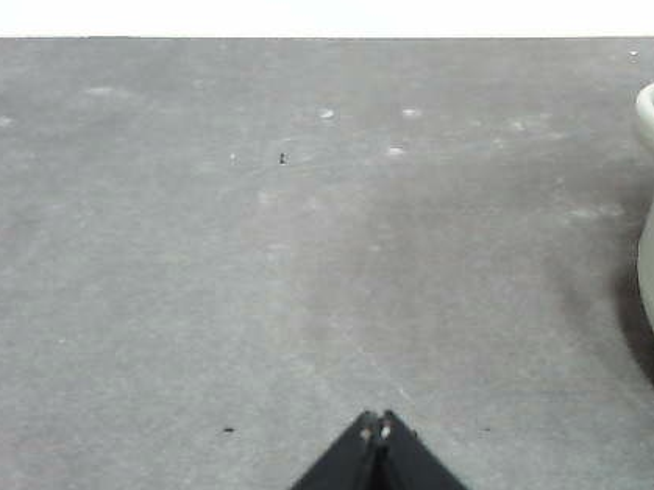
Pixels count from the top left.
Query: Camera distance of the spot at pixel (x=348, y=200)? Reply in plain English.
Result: The range from the camera to the spot at pixel (x=348, y=200) is 16.8 inches.
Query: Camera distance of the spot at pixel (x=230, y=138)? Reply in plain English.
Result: The range from the camera to the spot at pixel (x=230, y=138) is 20.1 inches.
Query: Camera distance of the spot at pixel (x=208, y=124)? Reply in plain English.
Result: The range from the camera to the spot at pixel (x=208, y=124) is 20.9 inches.
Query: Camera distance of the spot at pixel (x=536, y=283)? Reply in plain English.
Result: The range from the camera to the spot at pixel (x=536, y=283) is 13.6 inches.
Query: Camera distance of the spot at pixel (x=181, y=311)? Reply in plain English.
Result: The range from the camera to the spot at pixel (x=181, y=311) is 13.2 inches.
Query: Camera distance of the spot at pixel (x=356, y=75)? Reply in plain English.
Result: The range from the camera to the spot at pixel (x=356, y=75) is 24.4 inches.
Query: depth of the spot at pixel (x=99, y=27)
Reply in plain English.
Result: The distance between the lens and the spot at pixel (x=99, y=27) is 29.0 inches.
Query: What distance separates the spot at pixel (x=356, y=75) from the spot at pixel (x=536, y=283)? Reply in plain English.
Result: The actual distance between the spot at pixel (x=356, y=75) and the spot at pixel (x=536, y=283) is close to 12.9 inches.
